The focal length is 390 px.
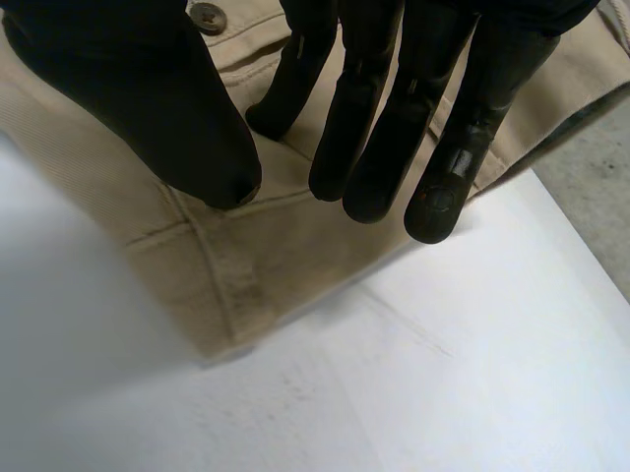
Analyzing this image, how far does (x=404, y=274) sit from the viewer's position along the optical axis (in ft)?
0.641

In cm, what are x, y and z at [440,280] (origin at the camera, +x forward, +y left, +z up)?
(21.5, -7.2, -2.7)

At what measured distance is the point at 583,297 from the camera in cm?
38.1

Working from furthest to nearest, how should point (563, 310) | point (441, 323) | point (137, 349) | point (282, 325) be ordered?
1. point (563, 310)
2. point (441, 323)
3. point (282, 325)
4. point (137, 349)

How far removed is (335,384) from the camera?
13.6cm

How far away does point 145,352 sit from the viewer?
0.102 m

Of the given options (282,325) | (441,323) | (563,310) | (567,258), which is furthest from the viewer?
(567,258)

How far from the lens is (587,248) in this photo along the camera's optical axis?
0.528 m

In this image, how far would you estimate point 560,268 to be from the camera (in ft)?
1.249

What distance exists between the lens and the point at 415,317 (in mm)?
184

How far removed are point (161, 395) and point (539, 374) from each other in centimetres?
22.8

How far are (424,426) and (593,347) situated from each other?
253 mm

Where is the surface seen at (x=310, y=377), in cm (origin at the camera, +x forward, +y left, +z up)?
(13.1, 0.0, -4.9)

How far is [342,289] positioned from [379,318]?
23mm

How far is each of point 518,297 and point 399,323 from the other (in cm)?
14.6

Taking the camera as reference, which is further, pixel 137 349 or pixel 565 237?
pixel 565 237

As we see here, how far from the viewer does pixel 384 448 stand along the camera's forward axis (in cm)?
13.5

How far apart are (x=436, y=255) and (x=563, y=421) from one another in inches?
4.78

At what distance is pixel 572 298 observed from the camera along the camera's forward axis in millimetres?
356

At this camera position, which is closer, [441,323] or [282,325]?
[282,325]

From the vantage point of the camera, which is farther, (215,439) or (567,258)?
(567,258)

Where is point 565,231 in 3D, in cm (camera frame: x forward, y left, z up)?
(49.3, -32.5, 0.1)

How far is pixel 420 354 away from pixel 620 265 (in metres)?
0.499
